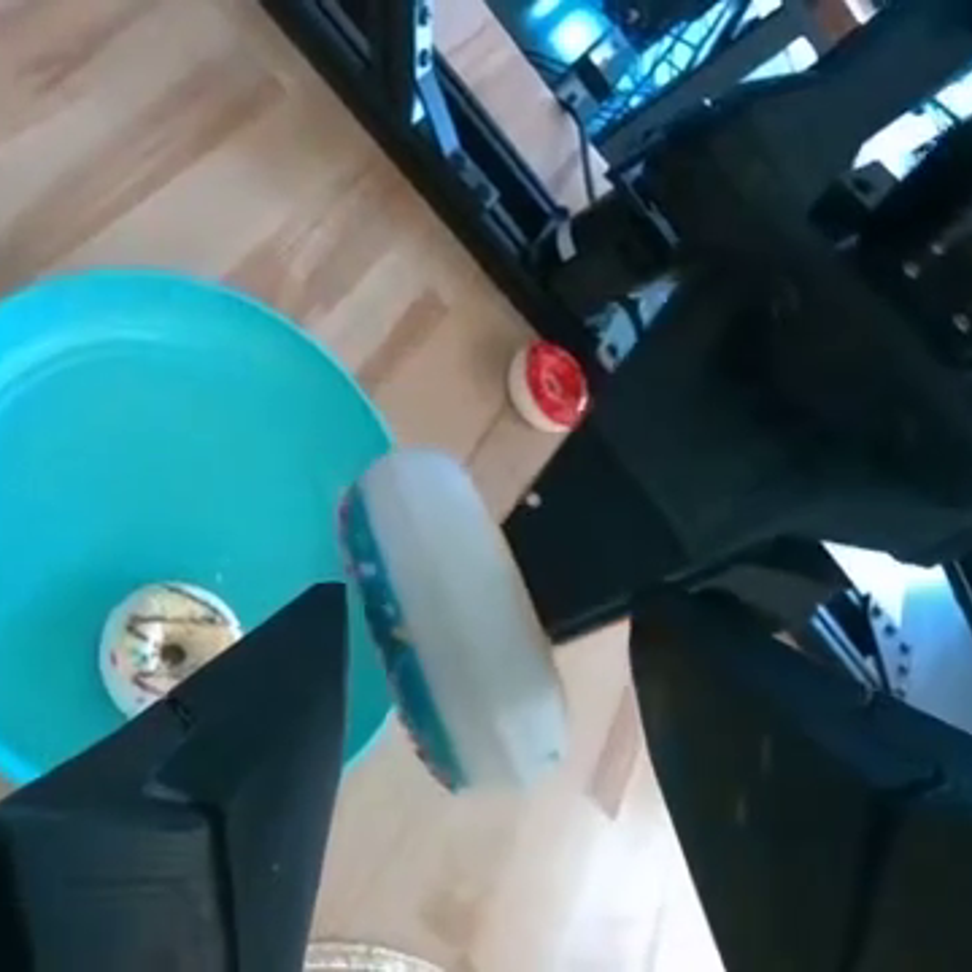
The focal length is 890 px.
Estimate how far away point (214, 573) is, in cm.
32.4
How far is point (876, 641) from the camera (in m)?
0.605
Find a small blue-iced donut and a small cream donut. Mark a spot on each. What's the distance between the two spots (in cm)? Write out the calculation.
Small blue-iced donut: at (444, 662), depth ≈ 10.7 cm
Small cream donut: at (166, 643), depth ≈ 28.5 cm
Offset across the image ≈ 9.1 cm
Depth offset = 28.5 - 10.7 = 17.8 cm
Distance = √(offset across the image² + depth offset²) = √(9.1² + 17.8²) = 20.0 cm
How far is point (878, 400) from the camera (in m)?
0.121
